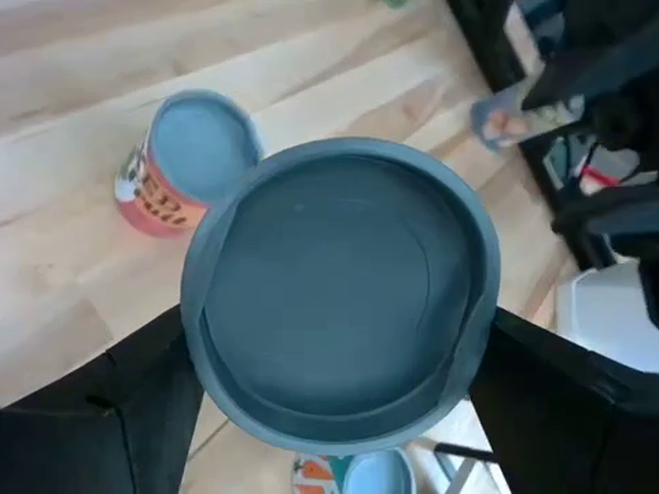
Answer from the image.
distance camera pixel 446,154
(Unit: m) 0.508 metres
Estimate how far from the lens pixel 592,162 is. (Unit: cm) 64.7 centimetres
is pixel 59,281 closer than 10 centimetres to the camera no
